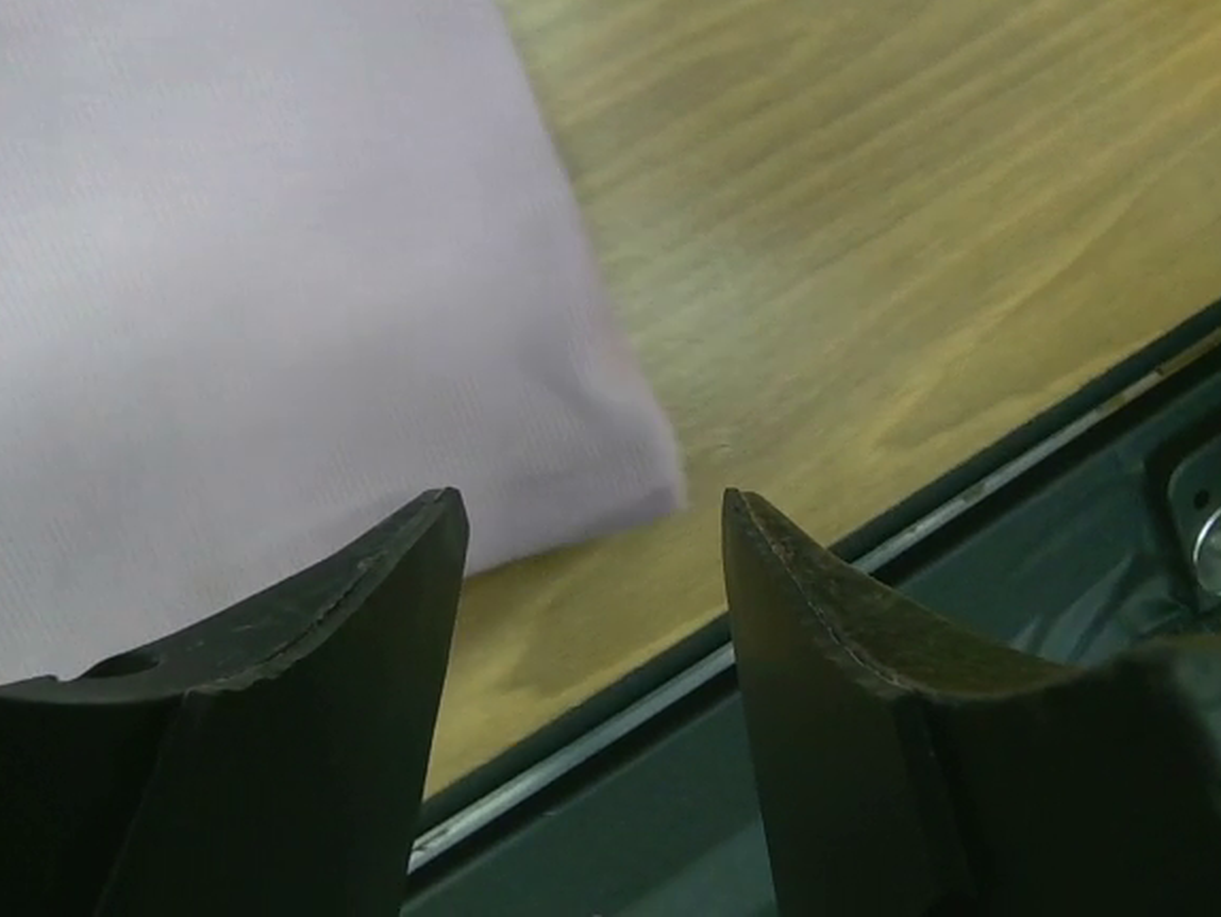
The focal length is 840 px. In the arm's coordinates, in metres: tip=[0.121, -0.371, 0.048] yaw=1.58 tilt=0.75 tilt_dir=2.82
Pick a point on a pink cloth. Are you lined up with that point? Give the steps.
Pink cloth: pixel (271, 288)
Where the gripper would land if lowered vertically: (551, 464)
Error right in the picture ≈ -0.054 m
Error up in the picture ≈ 0.038 m
Picture right, in the arm's axes = (cos(yaw), sin(yaw)) = (cos(1.58), sin(1.58)) = (-0.009, 1.000)
Picture up, in the arm's axes = (-sin(yaw), cos(yaw)) = (-1.000, -0.009)
Move = error right × picture right + error up × picture up = -0.054 × (-0.009, 1.000) + 0.038 × (-1.000, -0.009) = (-0.038, -0.054) m
Goal = tip + move = (0.121, -0.371) + (-0.038, -0.054) = (0.083, -0.425) m
Length of the move = √((-0.038)² + (-0.054)²) = 0.066 m
Lined up (within 0.02 m)? 0.066 ≥ 0.02, so no
